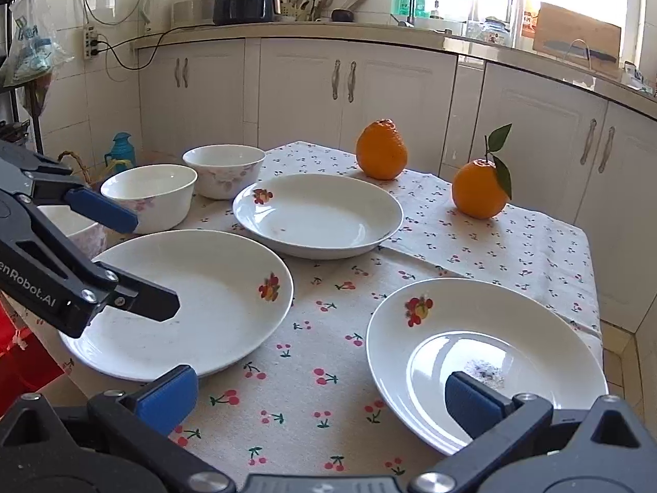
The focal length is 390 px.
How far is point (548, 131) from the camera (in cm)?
92.3
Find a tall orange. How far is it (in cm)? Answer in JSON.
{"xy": [380, 148], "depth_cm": 55.7}
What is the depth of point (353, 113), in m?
1.241
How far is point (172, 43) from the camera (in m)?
1.449
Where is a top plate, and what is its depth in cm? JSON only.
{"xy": [316, 215], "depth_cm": 46.1}
